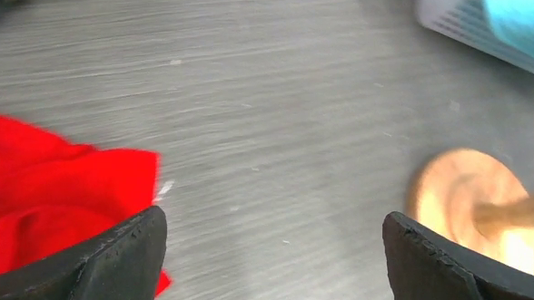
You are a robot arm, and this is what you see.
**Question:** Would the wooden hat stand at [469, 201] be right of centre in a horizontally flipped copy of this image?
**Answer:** no

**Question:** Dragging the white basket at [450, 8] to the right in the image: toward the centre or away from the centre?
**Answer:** away from the centre

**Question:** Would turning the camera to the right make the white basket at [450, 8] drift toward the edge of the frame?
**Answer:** no

